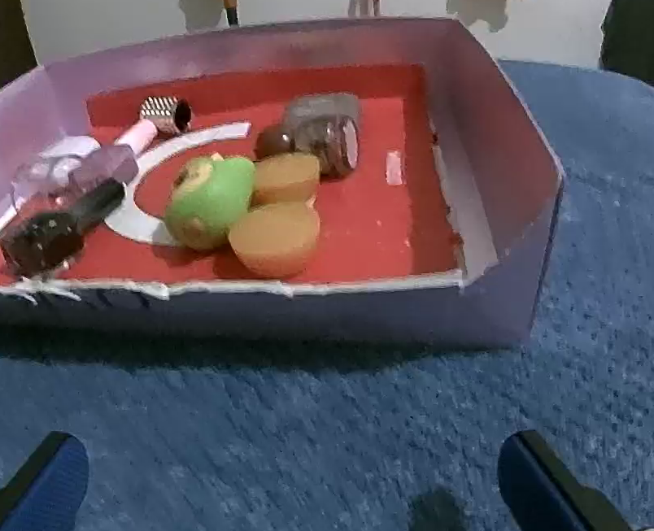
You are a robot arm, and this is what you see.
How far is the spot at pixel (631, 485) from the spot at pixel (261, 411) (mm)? 121 mm.
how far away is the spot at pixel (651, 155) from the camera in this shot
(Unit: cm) 28.1 cm.
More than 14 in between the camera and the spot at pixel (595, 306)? No.
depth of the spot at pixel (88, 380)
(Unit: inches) 6.6 in.
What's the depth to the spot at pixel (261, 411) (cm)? 15.4 cm.
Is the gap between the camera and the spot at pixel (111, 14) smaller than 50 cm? No.
